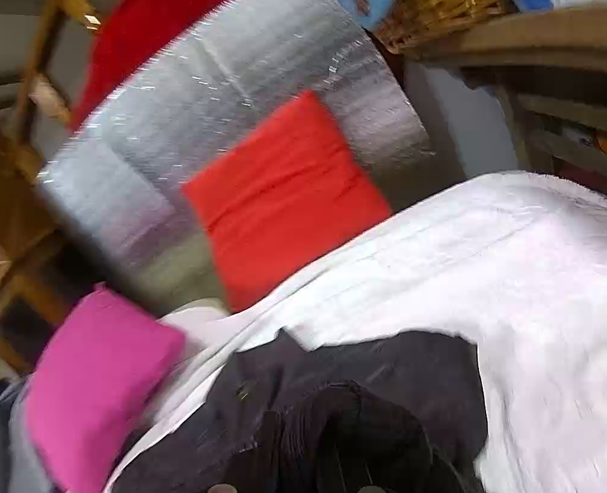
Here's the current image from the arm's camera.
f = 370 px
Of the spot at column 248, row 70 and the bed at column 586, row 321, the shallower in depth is the bed at column 586, row 321.
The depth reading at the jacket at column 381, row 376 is 307 mm.
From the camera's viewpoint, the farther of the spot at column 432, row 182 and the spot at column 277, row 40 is the spot at column 432, row 182.
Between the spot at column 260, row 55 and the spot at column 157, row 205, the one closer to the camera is the spot at column 260, row 55.
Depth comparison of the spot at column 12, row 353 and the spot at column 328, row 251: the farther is the spot at column 12, row 353.
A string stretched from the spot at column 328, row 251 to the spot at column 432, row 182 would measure 414 mm.
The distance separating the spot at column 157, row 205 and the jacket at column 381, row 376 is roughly 850 mm.
